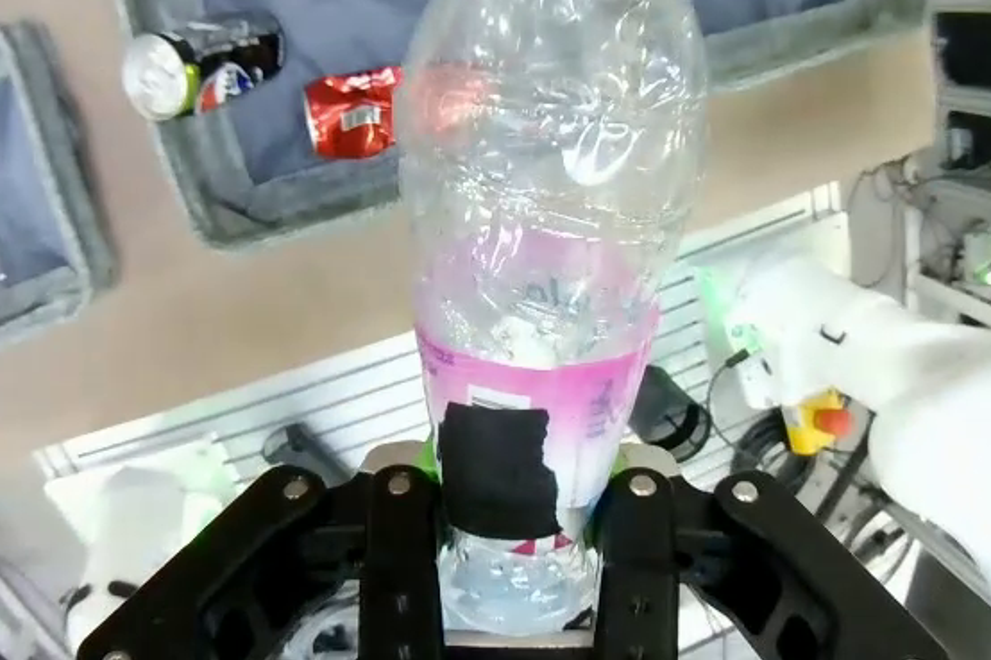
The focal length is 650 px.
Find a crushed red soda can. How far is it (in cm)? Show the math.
Pixel: (346, 108)
Opposite edges: (350, 74), (364, 155)
Apparent size = sqrt((364 - 350)^2 + (155 - 74)^2) = 82 px
Real size ≈ 5.7 cm
Depth = focal length * real size / apparent size = 650 * 5.7 / 82 = 45.2 cm
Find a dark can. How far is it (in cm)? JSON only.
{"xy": [167, 67], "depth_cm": 32.7}
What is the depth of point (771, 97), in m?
0.547
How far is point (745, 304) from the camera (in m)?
0.736
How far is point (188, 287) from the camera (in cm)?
47.4
